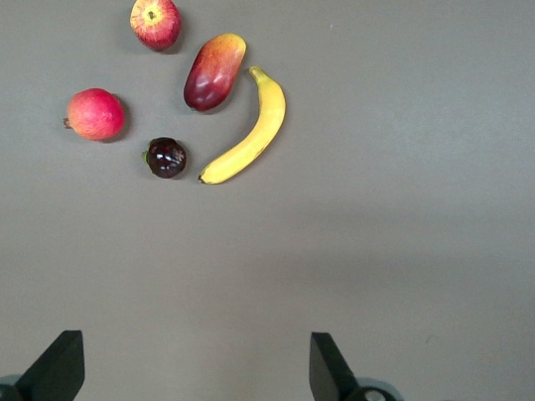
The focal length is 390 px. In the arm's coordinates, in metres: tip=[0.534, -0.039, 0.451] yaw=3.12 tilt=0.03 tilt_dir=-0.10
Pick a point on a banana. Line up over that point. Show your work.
Banana: at (227, 165)
Where the gripper would land: (222, 220)
Offset right in the image ≈ 0.010 m
Offset up in the image ≈ 0.088 m
Image right, in the arm's axes = (cos(yaw), sin(yaw)) = (cos(3.12), sin(3.12)) = (-1.000, 0.022)
Image up, in the arm's axes = (-sin(yaw), cos(yaw)) = (-0.022, -1.000)
Move = offset right × image right + offset up × image up = 0.010 × (-1.000, 0.022) + 0.088 × (-0.022, -1.000) = (-0.012, -0.088) m
Target = tip + move = (0.534, -0.039) + (-0.012, -0.088) = (0.522, -0.127) m
Length of the move = √((-0.012)² + (-0.088)²) = 0.089 m
Already lined up (within 0.02 m)? 0.089 ≥ 0.02, so no
